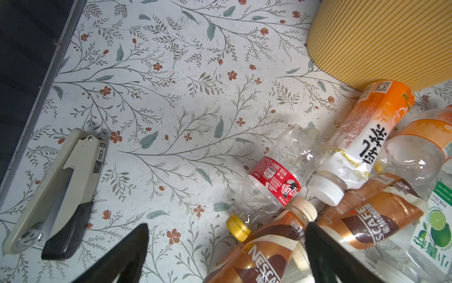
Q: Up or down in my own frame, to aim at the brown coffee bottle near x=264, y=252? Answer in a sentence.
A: Move the hand down.
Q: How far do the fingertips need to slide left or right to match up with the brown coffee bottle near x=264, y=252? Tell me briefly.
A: Best guess: 4.4 centimeters right.
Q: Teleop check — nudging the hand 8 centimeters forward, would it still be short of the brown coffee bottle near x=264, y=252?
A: No.
